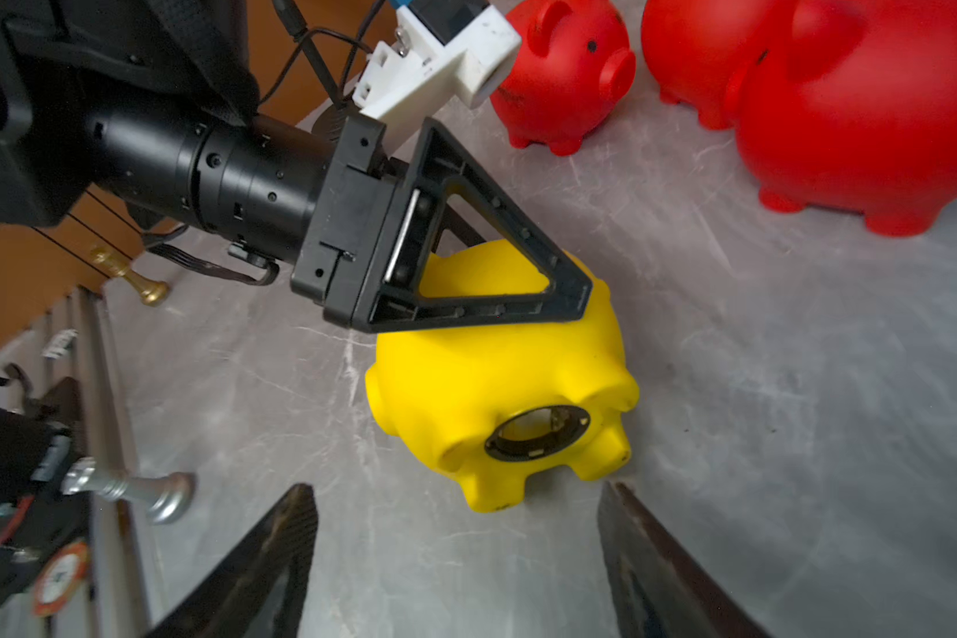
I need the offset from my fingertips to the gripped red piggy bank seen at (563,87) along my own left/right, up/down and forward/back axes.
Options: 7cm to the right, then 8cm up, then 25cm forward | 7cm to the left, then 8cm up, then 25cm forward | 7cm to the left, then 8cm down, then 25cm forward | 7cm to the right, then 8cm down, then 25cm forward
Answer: 7cm to the right, then 8cm up, then 25cm forward
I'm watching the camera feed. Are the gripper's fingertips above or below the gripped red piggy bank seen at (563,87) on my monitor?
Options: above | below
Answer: below
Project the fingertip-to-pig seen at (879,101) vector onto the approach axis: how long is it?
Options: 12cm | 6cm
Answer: 12cm
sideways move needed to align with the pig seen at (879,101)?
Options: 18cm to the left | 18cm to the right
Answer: 18cm to the right
